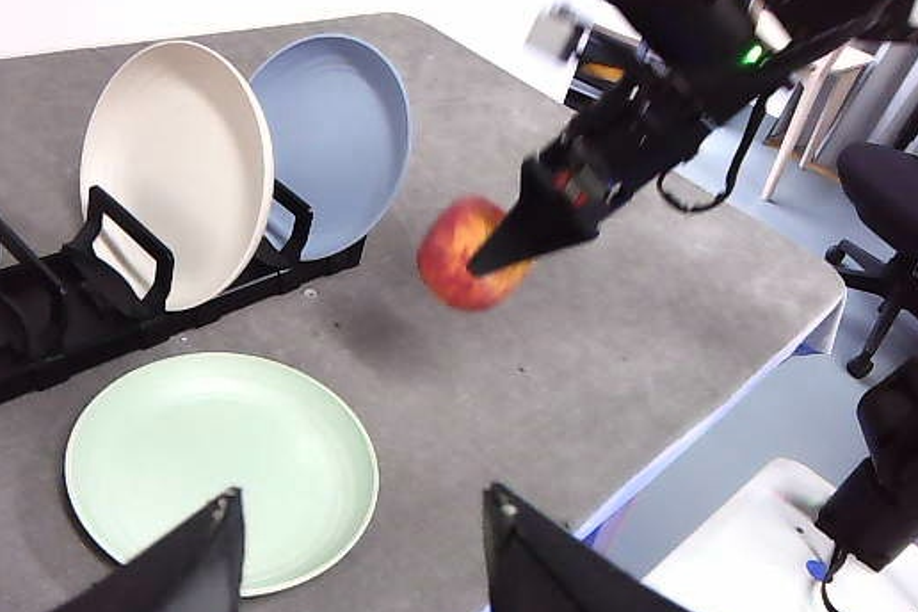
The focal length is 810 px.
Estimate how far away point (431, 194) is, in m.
0.888
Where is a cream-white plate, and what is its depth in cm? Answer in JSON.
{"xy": [175, 162], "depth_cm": 64.6}
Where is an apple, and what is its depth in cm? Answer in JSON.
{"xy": [465, 251], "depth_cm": 55.6}
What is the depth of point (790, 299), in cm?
89.5
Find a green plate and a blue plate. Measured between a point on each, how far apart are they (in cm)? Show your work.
Green plate: at (221, 470), depth ~ 54.6 cm
Blue plate: at (335, 134), depth ~ 72.0 cm
Difference in the image plane ~ 28.3 cm
Depth difference = 72.0 - 54.6 = 17.4 cm
Total distance = sqrt(difference in the image plane**2 + depth difference**2) = sqrt(28.3**2 + 17.4**2) = 33.2 cm
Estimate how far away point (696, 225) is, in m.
0.976
